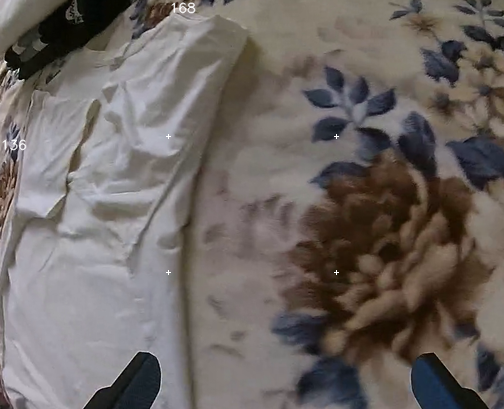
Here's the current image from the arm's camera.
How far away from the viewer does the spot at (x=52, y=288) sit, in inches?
Approximately 13.0 in.
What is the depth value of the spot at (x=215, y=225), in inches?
Approximately 10.3 in.
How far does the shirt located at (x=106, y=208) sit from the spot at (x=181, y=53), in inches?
Approximately 6.8 in.
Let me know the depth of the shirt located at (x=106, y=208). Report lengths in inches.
Approximately 12.0 in.
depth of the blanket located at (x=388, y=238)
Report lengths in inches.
Approximately 7.9 in.
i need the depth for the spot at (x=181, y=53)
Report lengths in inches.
Approximately 10.7 in.
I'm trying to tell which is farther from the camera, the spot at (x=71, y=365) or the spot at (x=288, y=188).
The spot at (x=71, y=365).
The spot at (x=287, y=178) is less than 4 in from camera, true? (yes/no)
No.
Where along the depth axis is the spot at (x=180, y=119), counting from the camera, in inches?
Approximately 10.7 in.
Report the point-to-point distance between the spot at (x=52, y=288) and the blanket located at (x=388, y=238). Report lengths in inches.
Approximately 15.2 in.
